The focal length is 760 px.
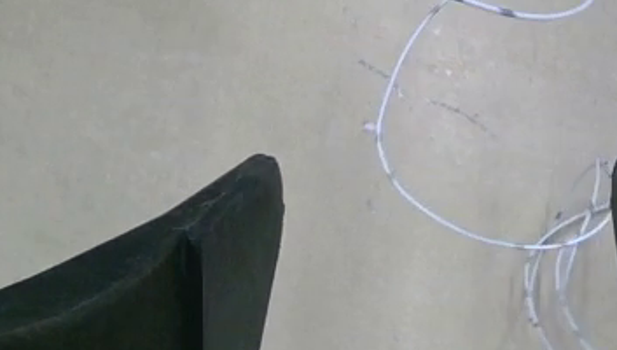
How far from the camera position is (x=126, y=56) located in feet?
1.229

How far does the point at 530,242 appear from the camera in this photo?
322 millimetres

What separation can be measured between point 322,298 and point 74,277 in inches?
9.42

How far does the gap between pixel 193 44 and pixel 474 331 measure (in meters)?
0.185

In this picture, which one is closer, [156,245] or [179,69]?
[156,245]

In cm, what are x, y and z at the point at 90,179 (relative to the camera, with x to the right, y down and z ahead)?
(-9.4, 0.1, 36.0)

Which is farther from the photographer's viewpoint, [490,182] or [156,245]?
[490,182]

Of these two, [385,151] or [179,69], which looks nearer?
[385,151]

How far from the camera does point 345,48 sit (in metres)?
0.359

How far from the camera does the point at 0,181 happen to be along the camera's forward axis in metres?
0.366

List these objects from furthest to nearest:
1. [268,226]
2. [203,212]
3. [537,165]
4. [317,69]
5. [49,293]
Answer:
[317,69], [537,165], [268,226], [203,212], [49,293]

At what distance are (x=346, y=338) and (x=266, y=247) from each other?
0.191 m

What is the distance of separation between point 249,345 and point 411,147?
0.715ft

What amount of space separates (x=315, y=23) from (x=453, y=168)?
0.319ft

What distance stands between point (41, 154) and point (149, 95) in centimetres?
5.3

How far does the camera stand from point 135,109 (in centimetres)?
36.7

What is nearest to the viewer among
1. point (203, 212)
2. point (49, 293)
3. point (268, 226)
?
point (49, 293)

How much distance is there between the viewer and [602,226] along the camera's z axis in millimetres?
319

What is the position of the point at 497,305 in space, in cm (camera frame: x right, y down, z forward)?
(7.9, 5.5, 31.8)

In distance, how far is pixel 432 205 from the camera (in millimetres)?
333

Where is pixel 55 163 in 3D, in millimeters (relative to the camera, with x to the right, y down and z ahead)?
(-110, -6, 365)

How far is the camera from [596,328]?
308 millimetres

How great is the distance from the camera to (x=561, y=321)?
1.023 feet
